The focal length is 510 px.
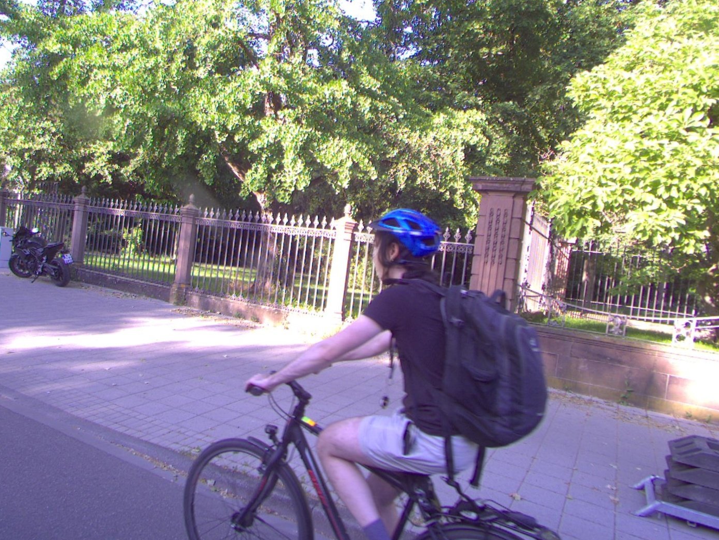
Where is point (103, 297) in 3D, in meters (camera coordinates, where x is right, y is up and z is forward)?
(-5.28, -0.55, 10.16)

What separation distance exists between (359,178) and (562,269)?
6075mm

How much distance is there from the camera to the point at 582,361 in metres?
7.06

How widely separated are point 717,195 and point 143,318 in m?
8.11

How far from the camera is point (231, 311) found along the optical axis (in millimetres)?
9726

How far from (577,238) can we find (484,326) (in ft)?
16.6

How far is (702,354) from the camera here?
752 centimetres

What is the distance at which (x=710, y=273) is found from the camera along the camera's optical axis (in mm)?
8672

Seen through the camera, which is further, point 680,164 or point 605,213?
point 605,213

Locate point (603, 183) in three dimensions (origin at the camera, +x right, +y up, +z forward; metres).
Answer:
(2.61, 0.90, 5.78)

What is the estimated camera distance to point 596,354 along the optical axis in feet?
22.9

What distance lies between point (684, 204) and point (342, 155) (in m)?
5.42

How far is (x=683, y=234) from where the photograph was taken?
5.65 meters

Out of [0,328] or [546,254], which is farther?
[546,254]

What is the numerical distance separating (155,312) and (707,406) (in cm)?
841

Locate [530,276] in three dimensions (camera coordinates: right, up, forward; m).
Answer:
(3.38, -0.12, 10.58)

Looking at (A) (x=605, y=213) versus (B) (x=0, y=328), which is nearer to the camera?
(A) (x=605, y=213)

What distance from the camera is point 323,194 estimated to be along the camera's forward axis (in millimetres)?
24002

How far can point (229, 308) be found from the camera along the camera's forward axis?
976cm

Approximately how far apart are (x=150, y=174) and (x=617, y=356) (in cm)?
2822

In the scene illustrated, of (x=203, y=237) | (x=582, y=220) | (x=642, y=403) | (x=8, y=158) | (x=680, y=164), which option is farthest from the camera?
(x=8, y=158)

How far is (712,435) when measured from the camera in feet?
19.4

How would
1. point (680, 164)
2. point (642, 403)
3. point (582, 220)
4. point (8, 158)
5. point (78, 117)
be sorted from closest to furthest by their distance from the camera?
point (680, 164), point (582, 220), point (642, 403), point (78, 117), point (8, 158)
